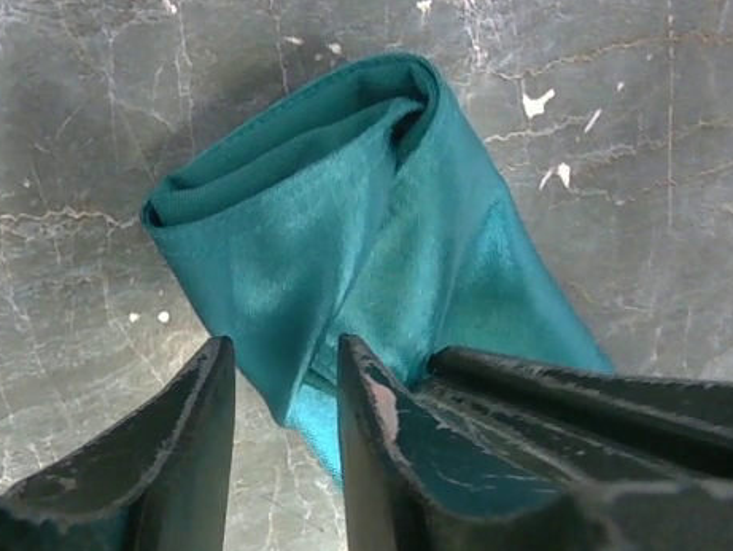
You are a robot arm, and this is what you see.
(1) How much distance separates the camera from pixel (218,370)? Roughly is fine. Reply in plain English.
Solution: Looking through the camera, pixel (218,370) is about 12cm away.
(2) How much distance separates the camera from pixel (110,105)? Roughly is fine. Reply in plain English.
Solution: Looking through the camera, pixel (110,105) is about 14cm away.
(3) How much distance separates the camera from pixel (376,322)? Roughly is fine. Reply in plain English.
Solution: Looking through the camera, pixel (376,322) is about 16cm away.
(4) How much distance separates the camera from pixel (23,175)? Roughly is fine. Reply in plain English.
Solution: Looking through the camera, pixel (23,175) is about 14cm away.
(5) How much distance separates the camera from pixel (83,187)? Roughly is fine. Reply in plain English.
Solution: Looking through the camera, pixel (83,187) is about 15cm away.
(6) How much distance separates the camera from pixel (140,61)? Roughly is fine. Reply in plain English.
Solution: Looking through the camera, pixel (140,61) is about 14cm away.
